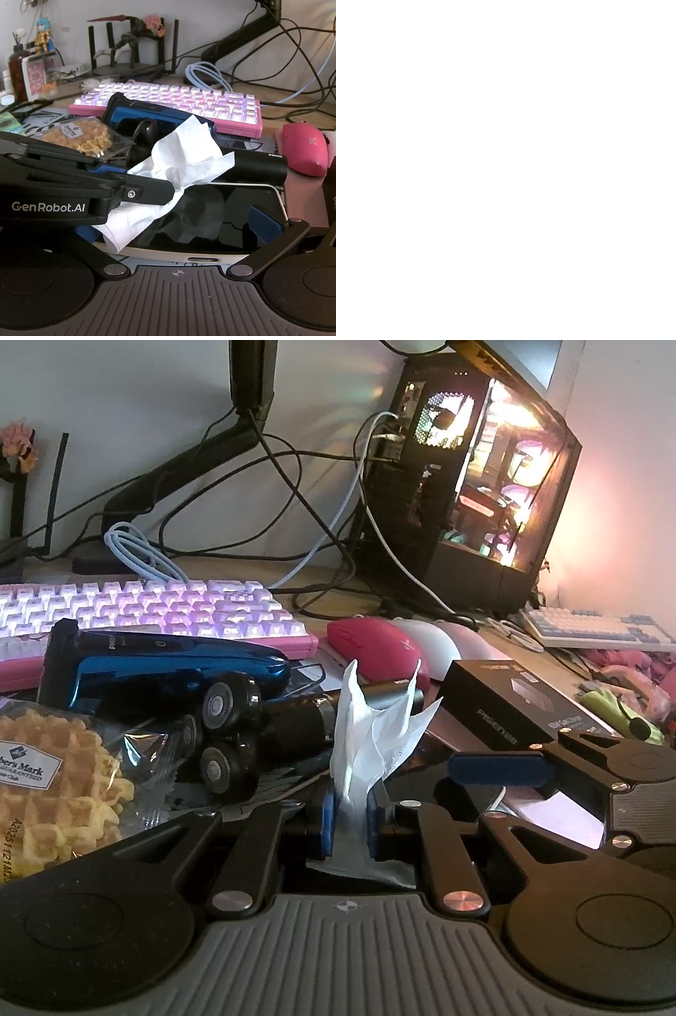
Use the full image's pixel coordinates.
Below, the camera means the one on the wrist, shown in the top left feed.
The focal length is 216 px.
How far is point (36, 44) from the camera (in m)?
0.399
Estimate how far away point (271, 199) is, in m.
0.173
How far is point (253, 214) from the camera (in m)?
0.135
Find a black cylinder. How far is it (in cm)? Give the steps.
Location: (255, 165)
Endpoints: (250, 183), (254, 151)
Apparent size = √((254 − 250)² + (183 − 151)²) = 32 px
Real size ≈ 3.0 cm
Distance = focal length × real size / apparent size = 216 × 3.0 / 32 = 20.2 cm
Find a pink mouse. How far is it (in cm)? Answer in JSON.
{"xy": [304, 149], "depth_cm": 21.3}
